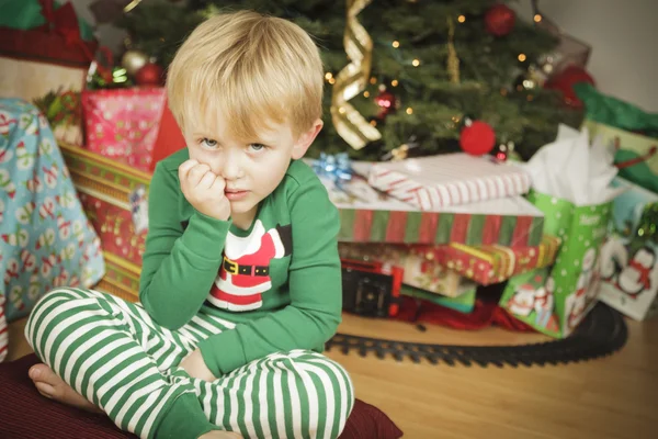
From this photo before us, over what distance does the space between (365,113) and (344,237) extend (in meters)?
0.42

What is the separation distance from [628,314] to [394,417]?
1.03 metres

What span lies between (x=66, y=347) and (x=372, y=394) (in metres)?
0.67

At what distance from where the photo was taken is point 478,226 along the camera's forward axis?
5.26 ft

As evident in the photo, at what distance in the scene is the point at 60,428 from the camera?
0.82m

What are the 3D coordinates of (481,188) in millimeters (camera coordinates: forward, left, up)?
(1657, -401, 82)

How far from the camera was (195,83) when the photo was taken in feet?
2.66

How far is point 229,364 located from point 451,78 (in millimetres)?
1307

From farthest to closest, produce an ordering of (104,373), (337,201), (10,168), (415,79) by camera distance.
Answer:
(415,79)
(337,201)
(10,168)
(104,373)

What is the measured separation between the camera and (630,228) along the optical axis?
6.01ft

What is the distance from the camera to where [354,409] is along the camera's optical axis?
3.36 ft

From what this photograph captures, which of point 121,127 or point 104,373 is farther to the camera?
point 121,127

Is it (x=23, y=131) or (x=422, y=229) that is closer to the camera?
(x=23, y=131)

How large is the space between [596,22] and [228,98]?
206cm

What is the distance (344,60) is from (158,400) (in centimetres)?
120

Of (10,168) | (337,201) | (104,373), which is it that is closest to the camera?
(104,373)

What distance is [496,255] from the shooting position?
156cm

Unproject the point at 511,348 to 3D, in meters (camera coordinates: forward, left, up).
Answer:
(1.57, -0.45, -0.32)

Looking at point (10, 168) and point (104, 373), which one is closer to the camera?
point (104, 373)

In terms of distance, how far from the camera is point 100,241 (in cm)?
156

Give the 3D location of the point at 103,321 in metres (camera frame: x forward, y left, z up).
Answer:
(0.84, 0.30, -0.13)

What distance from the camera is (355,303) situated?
5.37 feet

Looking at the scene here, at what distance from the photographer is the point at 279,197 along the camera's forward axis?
3.09 ft
